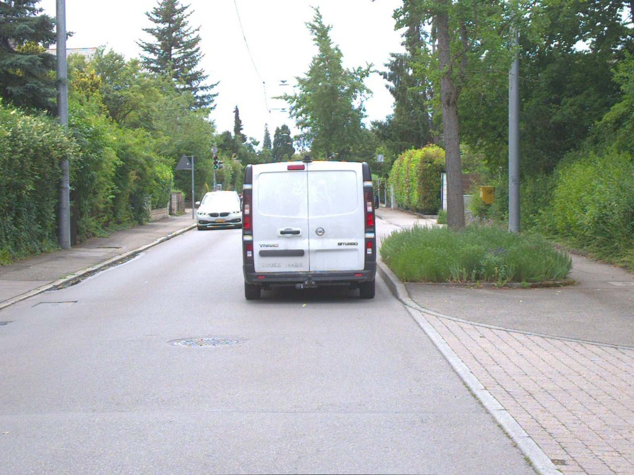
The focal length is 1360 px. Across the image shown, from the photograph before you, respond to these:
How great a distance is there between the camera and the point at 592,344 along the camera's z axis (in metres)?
14.4

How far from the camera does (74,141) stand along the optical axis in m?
32.1

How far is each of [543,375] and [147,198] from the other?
4070cm

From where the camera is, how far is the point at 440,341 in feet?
46.1

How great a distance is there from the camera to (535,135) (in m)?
38.1

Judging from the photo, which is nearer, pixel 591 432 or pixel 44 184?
pixel 591 432

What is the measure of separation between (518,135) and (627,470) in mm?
34292

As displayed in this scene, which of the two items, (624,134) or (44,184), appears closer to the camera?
(44,184)

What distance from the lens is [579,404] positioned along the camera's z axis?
1039 cm

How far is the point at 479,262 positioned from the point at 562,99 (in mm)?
19192

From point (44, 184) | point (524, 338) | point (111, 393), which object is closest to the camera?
point (111, 393)

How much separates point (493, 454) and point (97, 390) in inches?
149

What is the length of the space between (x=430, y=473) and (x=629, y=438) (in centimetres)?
196

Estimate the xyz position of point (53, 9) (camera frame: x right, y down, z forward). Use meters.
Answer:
(-6.86, -5.91, 35.31)

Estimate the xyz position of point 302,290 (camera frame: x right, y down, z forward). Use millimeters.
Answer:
(-183, 696, 17886)

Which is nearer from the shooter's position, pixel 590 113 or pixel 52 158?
pixel 52 158

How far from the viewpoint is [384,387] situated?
36.2ft

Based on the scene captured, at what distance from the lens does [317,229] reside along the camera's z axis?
58.7ft

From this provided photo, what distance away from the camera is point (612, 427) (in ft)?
31.1

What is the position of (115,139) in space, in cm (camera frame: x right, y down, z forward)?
(-579, -281, 3901)

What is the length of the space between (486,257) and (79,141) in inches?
612

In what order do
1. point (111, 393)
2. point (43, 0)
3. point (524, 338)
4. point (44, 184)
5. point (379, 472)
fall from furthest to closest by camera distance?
point (43, 0)
point (44, 184)
point (524, 338)
point (111, 393)
point (379, 472)

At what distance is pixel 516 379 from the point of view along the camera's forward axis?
454 inches
